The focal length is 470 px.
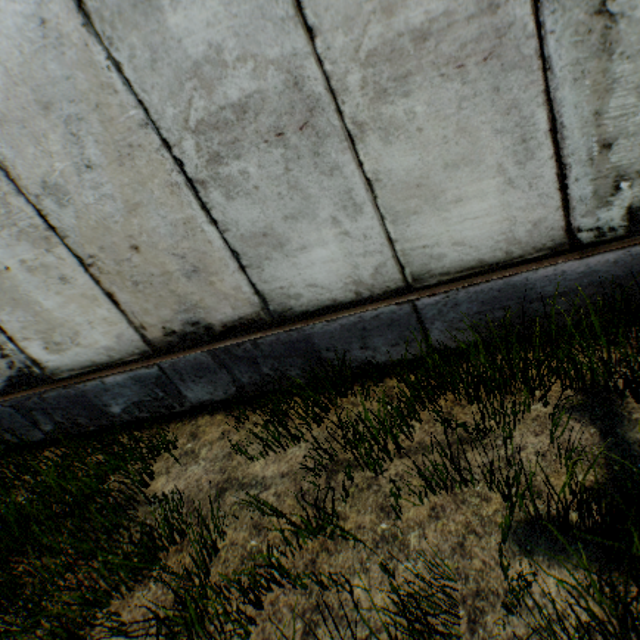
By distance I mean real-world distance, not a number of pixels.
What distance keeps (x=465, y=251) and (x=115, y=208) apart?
2592 mm

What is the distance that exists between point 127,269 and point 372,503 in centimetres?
261

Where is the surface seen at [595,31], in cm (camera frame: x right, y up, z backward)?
(153, 160, -233)

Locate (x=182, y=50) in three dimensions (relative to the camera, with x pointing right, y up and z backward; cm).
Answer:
(-82, 162, -279)

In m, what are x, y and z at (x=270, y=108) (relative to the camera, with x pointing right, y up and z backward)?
(-0.31, 1.35, -2.92)

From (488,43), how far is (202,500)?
3.97 metres

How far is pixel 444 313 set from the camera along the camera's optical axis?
3701mm

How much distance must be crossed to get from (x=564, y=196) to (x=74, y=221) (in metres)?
3.56

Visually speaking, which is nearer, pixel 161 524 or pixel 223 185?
pixel 223 185

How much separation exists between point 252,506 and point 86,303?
2207mm

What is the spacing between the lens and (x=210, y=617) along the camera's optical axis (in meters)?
3.07

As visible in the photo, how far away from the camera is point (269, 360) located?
14.2 ft

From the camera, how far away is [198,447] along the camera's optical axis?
15.4 feet

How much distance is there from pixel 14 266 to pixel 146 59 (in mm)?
2194

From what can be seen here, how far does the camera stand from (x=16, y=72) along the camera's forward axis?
3.05 meters

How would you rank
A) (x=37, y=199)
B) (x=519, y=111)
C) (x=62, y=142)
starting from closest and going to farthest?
(x=519, y=111), (x=62, y=142), (x=37, y=199)

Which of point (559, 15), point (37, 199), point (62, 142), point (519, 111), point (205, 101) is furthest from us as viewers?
point (37, 199)

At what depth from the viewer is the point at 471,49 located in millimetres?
2502

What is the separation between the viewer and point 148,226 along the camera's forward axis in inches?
144

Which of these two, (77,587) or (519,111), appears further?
(77,587)

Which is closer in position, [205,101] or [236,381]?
[205,101]

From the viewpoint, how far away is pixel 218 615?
10.3ft

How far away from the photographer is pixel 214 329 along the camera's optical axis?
4.23 metres
